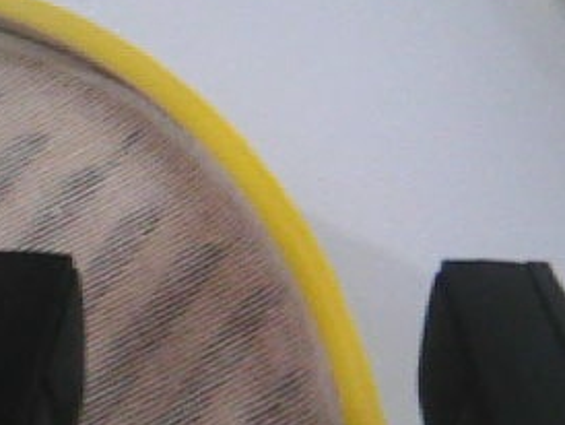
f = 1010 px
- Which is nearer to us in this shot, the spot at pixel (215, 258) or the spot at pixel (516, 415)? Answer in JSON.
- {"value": "spot at pixel (516, 415)"}
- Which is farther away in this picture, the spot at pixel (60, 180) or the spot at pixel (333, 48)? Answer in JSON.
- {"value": "spot at pixel (333, 48)"}
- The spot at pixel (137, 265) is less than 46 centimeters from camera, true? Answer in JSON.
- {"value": true}
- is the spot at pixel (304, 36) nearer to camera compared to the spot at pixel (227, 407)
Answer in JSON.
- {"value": false}
